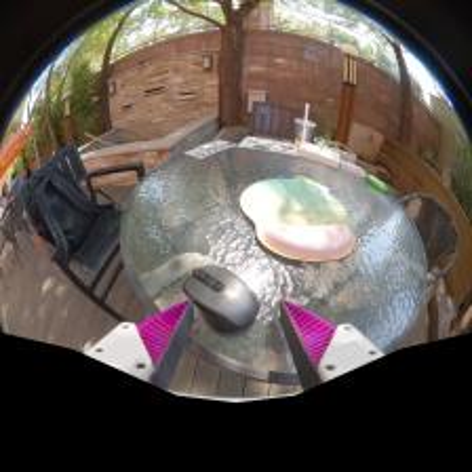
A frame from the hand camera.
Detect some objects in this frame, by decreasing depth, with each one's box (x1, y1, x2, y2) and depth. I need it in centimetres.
1. black wooden chair: [251, 101, 316, 141]; 114.1 cm
2. clear cup with straw: [295, 103, 316, 148]; 58.8 cm
3. white box: [297, 143, 341, 169]; 54.3 cm
4. green marker: [367, 175, 388, 194]; 45.8 cm
5. pastel mouse pad: [240, 179, 356, 261]; 32.0 cm

